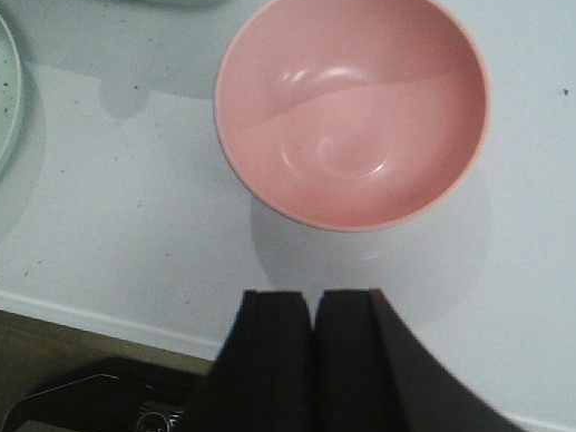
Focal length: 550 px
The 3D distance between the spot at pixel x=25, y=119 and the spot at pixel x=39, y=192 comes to 5 cm.
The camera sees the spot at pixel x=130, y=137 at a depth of 33 cm.
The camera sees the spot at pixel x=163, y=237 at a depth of 32 cm.
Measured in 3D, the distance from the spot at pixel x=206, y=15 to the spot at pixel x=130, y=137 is 9 cm.
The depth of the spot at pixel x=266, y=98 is 30 cm.
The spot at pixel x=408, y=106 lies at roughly 31 cm from the camera.
